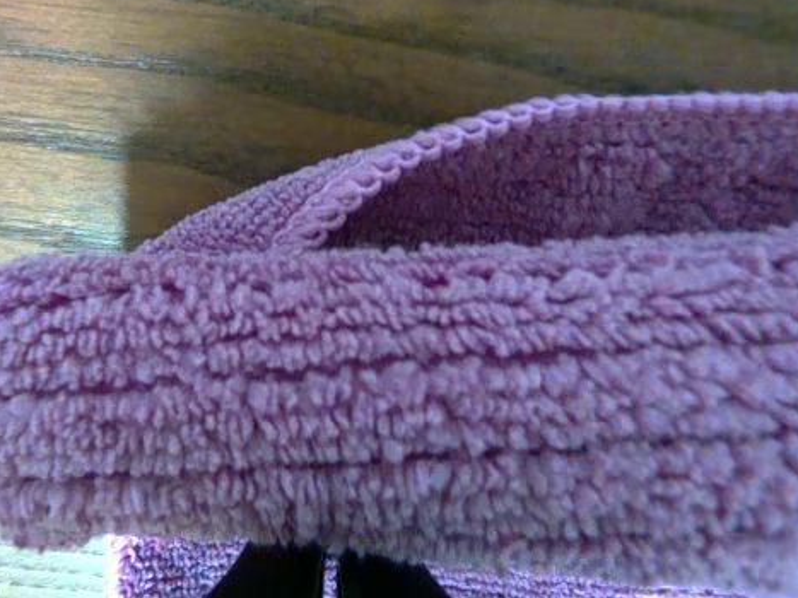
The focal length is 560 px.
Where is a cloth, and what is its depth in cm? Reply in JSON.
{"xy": [486, 354], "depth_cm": 4.8}
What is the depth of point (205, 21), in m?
0.072
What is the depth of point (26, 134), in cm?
7.7
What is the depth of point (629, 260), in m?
0.050
